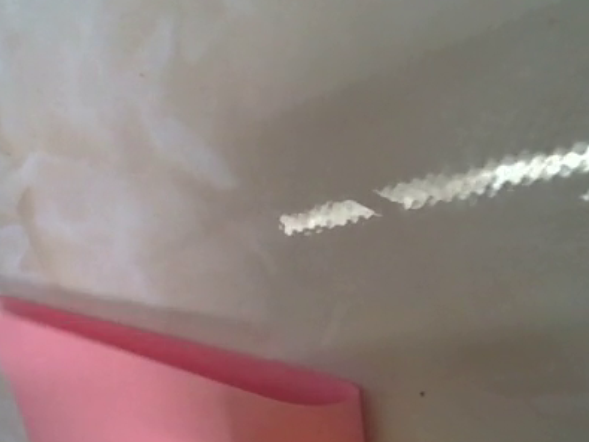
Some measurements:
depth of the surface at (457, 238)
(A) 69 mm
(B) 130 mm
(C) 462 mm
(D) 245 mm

A

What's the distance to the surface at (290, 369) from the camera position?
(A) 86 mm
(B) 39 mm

A

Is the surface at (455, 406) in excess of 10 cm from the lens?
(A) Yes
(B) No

B

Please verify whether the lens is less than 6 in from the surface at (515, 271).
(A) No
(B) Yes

B

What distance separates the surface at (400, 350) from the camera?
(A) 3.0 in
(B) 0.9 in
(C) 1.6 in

A

